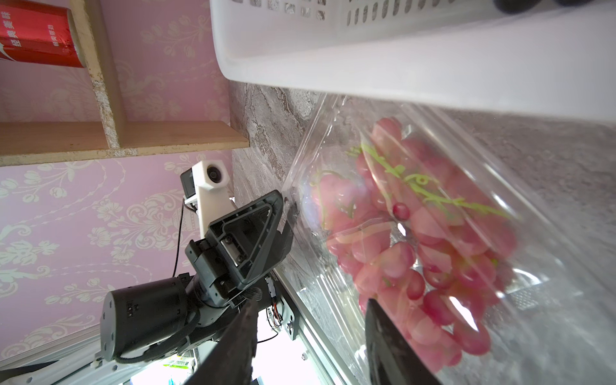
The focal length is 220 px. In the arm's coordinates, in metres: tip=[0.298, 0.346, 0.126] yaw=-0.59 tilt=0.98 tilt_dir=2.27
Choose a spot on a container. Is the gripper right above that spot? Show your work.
Container: at (486, 237)
Where the gripper would land: (437, 242)
Offset right in the image ≈ 0.029 m
Offset up in the image ≈ 0.016 m
Image right, in the arm's axes = (cos(yaw), sin(yaw)) = (cos(-0.59), sin(-0.59)) = (0.831, -0.556)
Image up, in the arm's axes = (-sin(yaw), cos(yaw)) = (0.556, 0.831)
Move = offset right × image right + offset up × image up = 0.029 × (0.831, -0.556) + 0.016 × (0.556, 0.831) = (0.033, -0.003) m
Goal = tip + move = (0.298, 0.346) + (0.033, -0.003) = (0.331, 0.343) m
Distance to move = √(0.033² + (-0.003)²) = 0.033 m
Lined up (within 0.02 m)? 0.033 ≥ 0.02, so no
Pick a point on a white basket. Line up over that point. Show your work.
White basket: at (448, 54)
Where the gripper would land: (437, 242)
Offset right in the image ≈ 0.042 m
Offset up in the image ≈ 0.087 m
Image right, in the arm's axes = (cos(yaw), sin(yaw)) = (cos(-0.59), sin(-0.59)) = (0.831, -0.556)
Image up, in the arm's axes = (-sin(yaw), cos(yaw)) = (0.556, 0.831)
Move = offset right × image right + offset up × image up = 0.042 × (0.831, -0.556) + 0.087 × (0.556, 0.831) = (0.083, 0.049) m
Goal = tip + move = (0.298, 0.346) + (0.083, 0.049) = (0.381, 0.395) m
Distance to move = √(0.083² + 0.049²) = 0.096 m
Lined up before moving (within 0.02 m)? 0.096 ≥ 0.02, so no
